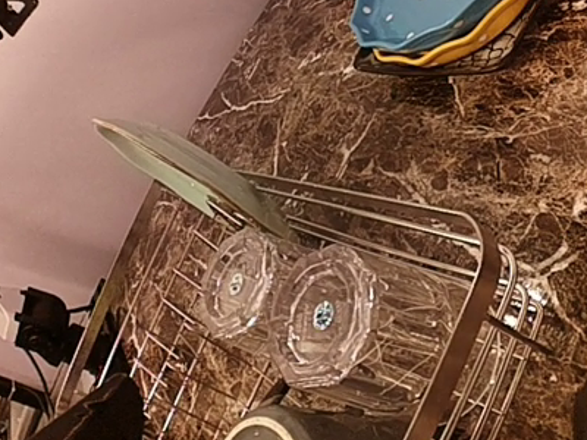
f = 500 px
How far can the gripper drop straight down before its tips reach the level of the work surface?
177 millimetres
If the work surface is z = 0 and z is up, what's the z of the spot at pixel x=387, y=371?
91 millimetres
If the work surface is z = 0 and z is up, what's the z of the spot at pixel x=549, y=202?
0 millimetres
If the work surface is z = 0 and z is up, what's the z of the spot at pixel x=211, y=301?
115 millimetres
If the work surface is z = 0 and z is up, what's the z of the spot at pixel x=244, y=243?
116 millimetres
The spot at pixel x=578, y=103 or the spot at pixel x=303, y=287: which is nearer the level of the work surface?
the spot at pixel x=578, y=103
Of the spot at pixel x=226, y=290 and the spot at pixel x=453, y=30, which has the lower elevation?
the spot at pixel x=453, y=30
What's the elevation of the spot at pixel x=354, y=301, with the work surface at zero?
113 millimetres
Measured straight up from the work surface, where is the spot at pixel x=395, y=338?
94 millimetres
